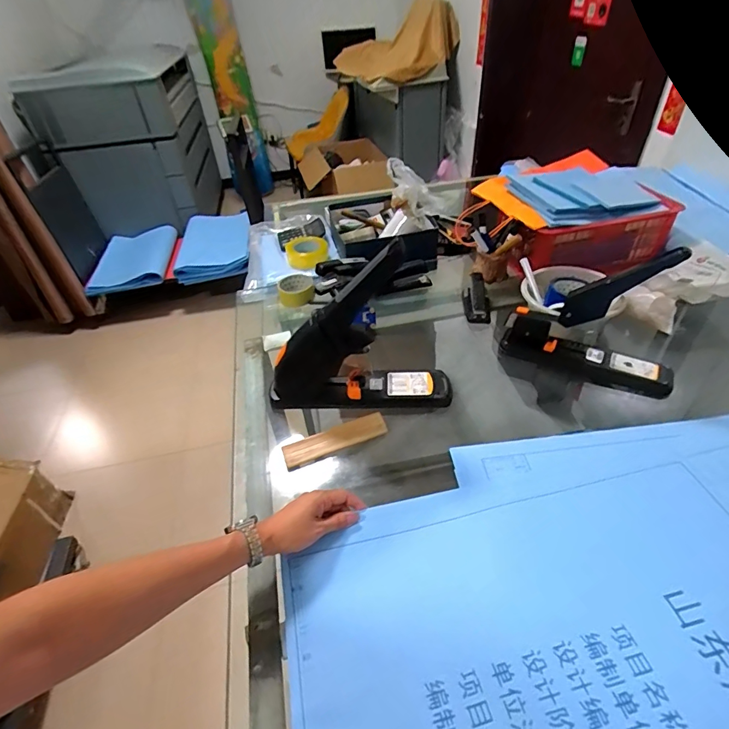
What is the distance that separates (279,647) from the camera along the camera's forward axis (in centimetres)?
51.7

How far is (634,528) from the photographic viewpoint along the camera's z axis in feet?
1.884

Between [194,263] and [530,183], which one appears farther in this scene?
[194,263]

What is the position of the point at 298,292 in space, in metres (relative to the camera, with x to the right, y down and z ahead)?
(-0.163, -0.179, 1.076)

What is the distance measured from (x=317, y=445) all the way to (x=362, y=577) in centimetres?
22.2

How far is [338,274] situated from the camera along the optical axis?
107.7 cm

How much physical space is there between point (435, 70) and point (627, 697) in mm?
2831

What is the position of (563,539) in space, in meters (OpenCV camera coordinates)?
(0.261, 0.229, 0.569)

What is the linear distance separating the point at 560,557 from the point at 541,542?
0.088ft

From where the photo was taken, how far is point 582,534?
573mm

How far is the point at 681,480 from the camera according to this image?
0.618 m

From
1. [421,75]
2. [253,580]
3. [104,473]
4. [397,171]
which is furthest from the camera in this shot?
[421,75]

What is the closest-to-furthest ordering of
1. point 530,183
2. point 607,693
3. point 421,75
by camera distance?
1. point 607,693
2. point 530,183
3. point 421,75

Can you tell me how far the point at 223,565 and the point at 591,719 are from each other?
1.334ft

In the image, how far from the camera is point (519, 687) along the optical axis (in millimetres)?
454

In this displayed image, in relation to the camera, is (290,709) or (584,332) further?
(584,332)

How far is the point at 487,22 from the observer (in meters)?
2.209

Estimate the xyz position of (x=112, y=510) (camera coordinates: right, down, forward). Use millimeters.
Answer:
(-1057, 614, 1824)

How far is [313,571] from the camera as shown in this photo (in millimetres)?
564

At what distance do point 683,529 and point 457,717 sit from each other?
37.3 cm

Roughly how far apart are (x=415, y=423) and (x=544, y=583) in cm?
123.6

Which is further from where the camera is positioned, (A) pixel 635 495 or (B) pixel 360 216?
(B) pixel 360 216

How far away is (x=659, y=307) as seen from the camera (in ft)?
2.886
